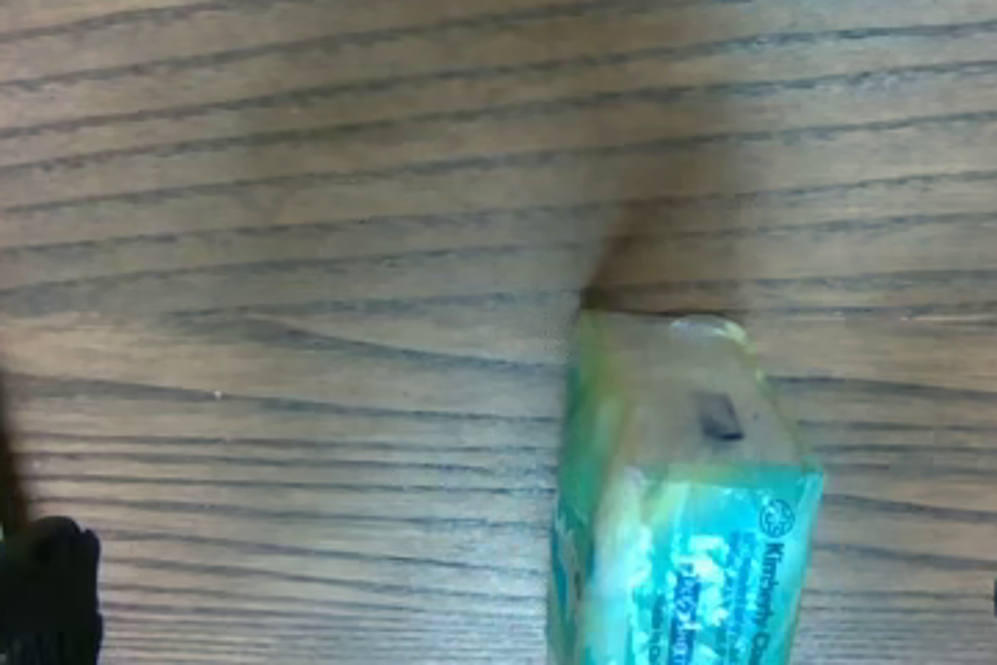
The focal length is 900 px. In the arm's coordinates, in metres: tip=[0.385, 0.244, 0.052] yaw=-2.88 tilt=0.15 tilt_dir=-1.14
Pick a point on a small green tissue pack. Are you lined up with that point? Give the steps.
Small green tissue pack: pixel (678, 550)
Where the gripper would land: (571, 555)
Offset right in the image ≈ 0.011 m
Offset up in the image ≈ 0.003 m
Image right, in the arm's axes = (cos(yaw), sin(yaw)) = (cos(-2.88), sin(-2.88)) = (-0.966, -0.259)
Image up, in the arm's axes = (-sin(yaw), cos(yaw)) = (0.259, -0.966)
Move = offset right · image right + offset up · image up = 0.011 · (-0.966, -0.259) + 0.003 · (0.259, -0.966) = (-0.010, -0.006) m
Target = tip + move = (0.385, 0.244) + (-0.010, -0.006) = (0.375, 0.238) m
Length of the move = √((-0.010)² + (-0.006)²) = 0.012 m
Lined up (within 0.02 m)? 0.012 < 0.02, so yes
